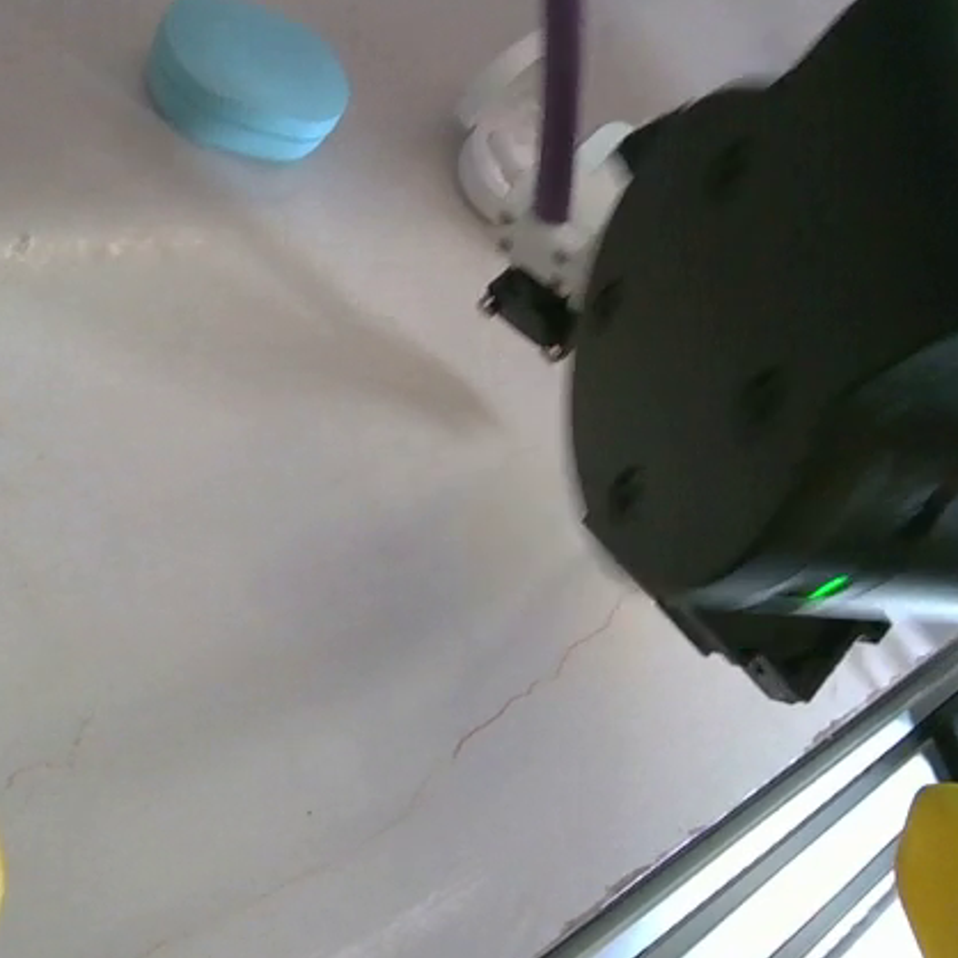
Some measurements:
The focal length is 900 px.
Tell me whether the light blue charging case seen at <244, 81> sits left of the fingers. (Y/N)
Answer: Y.
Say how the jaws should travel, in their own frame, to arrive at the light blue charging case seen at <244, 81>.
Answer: Left: 2.3 inches, up: 2.7 inches, forward: 8.5 inches.
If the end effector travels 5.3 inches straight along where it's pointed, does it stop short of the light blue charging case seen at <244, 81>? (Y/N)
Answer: Y.
